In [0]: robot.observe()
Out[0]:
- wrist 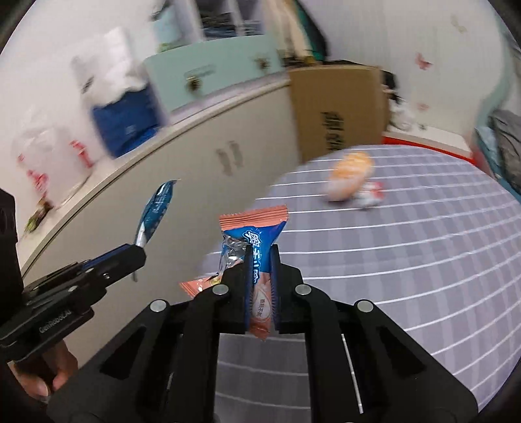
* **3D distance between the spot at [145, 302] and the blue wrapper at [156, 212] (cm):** 71.4
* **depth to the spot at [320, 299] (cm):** 7.1
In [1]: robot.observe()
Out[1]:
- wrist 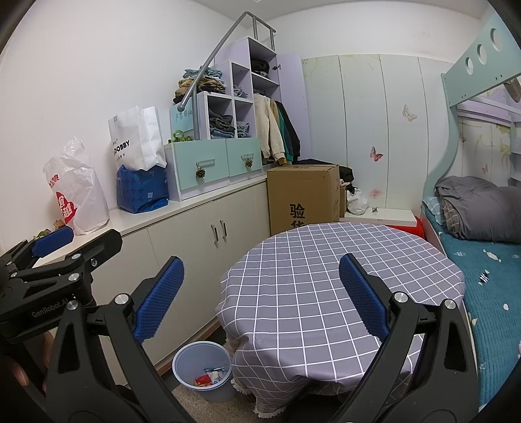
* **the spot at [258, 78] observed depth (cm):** 147.1
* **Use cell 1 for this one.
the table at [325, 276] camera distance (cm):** 40.6
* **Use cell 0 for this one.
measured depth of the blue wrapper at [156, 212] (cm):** 14.9
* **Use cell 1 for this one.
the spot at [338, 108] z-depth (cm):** 161.3
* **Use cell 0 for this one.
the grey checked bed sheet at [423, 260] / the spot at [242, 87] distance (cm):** 95.0
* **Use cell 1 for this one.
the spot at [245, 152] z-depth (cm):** 134.4
